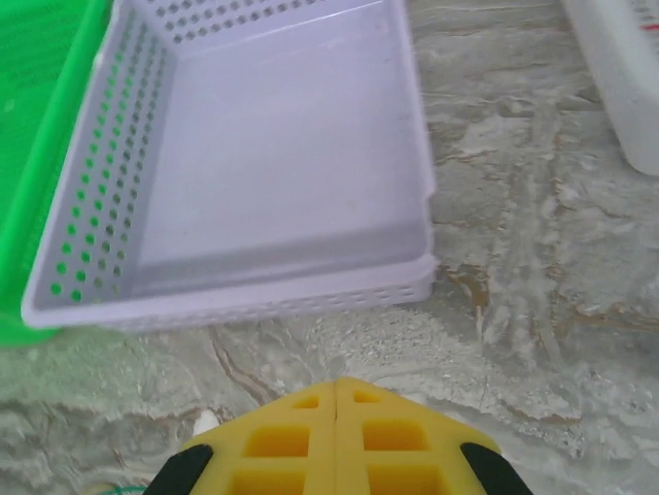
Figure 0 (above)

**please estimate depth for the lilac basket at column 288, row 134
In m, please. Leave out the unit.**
0.353

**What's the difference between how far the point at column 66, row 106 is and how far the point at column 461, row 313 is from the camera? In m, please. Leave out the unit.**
0.051

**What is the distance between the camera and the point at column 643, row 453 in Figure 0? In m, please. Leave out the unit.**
0.202

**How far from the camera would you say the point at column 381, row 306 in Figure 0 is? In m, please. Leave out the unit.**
0.270

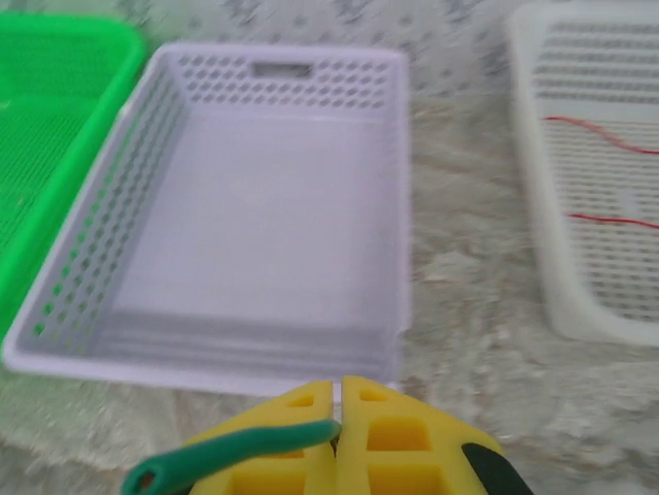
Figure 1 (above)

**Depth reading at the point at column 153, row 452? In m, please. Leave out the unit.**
0.292

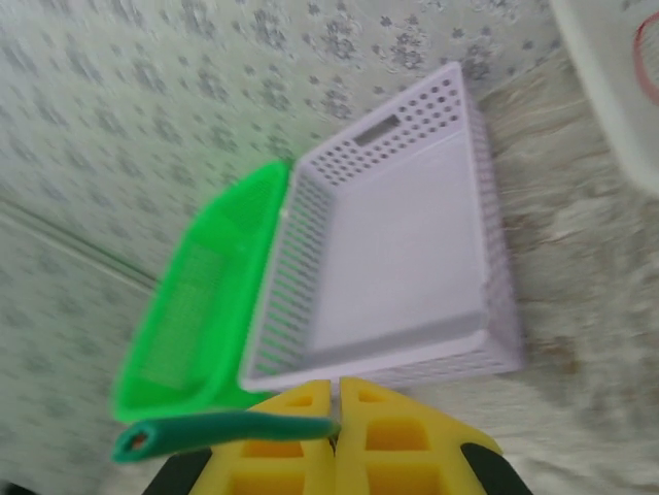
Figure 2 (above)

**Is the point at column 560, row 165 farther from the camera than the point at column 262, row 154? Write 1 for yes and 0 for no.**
0

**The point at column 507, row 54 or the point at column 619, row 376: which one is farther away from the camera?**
point at column 507, row 54

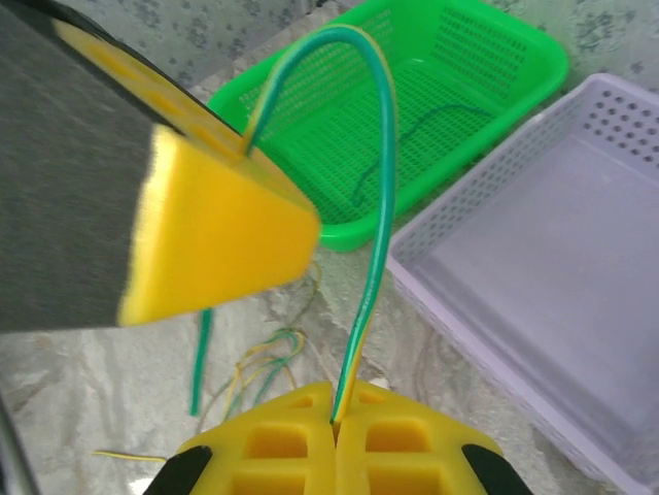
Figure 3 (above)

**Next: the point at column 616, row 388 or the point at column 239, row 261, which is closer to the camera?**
point at column 239, row 261

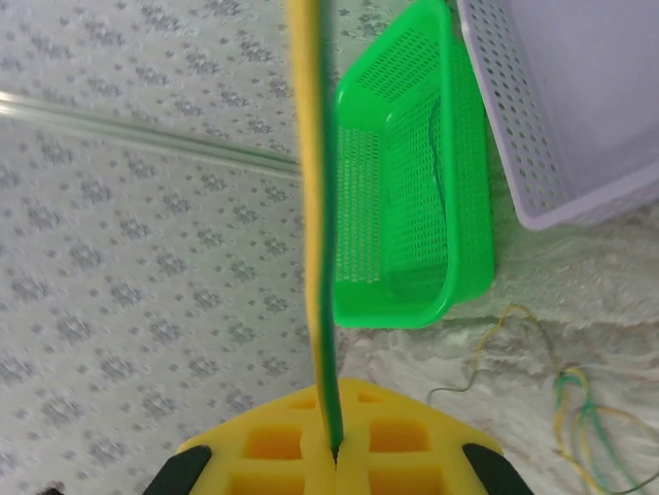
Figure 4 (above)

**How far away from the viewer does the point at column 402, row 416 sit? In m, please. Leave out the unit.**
0.072

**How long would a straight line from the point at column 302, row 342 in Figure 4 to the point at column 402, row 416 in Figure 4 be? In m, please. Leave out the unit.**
0.720

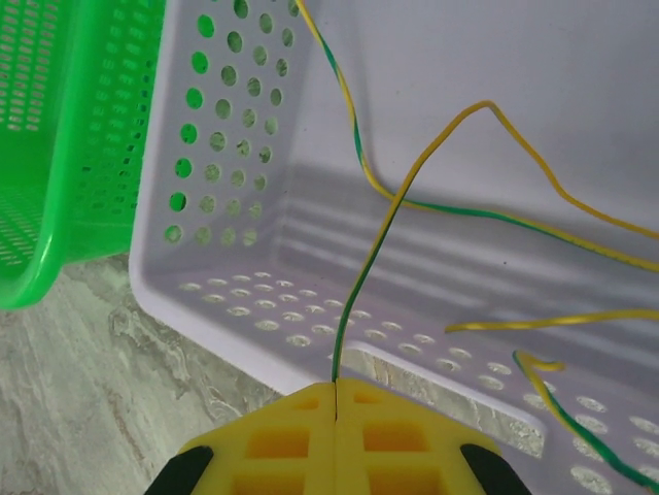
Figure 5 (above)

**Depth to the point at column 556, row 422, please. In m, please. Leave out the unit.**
0.120

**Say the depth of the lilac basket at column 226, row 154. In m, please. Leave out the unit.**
0.179

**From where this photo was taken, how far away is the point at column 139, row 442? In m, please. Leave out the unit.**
0.304

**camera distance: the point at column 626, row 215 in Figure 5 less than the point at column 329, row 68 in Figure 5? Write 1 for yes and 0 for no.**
1

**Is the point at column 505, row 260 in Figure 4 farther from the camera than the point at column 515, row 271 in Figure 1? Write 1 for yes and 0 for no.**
1

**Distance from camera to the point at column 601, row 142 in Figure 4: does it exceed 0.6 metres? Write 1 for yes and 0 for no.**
0

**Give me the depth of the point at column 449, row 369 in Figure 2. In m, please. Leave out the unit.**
0.308

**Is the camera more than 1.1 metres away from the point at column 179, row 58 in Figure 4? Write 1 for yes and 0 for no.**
0

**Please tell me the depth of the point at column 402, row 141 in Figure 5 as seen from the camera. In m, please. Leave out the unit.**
0.188

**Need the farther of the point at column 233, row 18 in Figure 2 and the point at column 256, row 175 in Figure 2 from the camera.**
point at column 256, row 175 in Figure 2

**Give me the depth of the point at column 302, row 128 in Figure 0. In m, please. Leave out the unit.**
0.352

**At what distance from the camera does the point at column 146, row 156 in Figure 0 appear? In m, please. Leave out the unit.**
0.367

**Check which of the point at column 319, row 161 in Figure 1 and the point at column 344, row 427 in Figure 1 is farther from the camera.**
point at column 319, row 161 in Figure 1

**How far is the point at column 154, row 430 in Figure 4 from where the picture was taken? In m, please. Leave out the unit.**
0.613

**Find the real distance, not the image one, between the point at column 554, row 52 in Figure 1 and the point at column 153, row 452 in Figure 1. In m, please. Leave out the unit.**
0.523

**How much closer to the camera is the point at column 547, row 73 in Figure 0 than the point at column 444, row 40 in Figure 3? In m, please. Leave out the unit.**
0.237

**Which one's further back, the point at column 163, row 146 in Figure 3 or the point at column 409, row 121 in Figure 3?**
point at column 409, row 121 in Figure 3

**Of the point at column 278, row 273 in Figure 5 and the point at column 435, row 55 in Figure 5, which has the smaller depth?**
point at column 435, row 55 in Figure 5

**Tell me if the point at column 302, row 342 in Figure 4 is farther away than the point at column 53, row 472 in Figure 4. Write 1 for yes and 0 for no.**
1

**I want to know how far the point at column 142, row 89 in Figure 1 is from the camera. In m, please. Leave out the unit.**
0.380

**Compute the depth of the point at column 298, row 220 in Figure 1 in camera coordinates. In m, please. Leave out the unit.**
0.392

